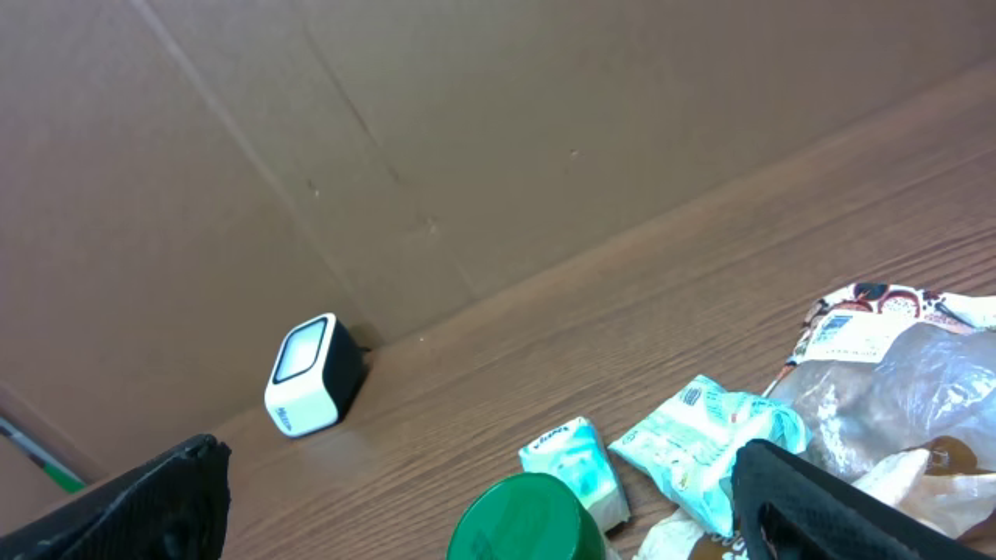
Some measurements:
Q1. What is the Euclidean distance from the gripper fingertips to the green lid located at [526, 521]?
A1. 142 millimeters

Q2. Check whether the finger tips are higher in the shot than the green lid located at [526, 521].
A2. yes

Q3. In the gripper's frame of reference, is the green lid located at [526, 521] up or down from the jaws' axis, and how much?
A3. down: 115 millimeters

